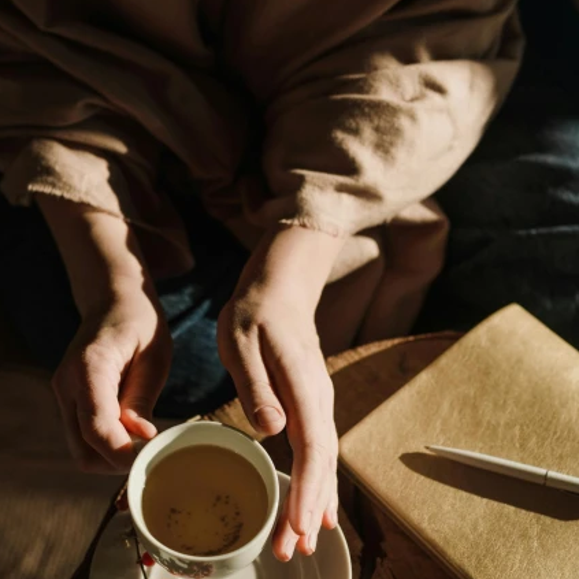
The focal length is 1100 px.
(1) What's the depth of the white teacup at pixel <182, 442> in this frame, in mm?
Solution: 646 mm
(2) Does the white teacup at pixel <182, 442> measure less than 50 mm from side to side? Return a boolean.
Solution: false
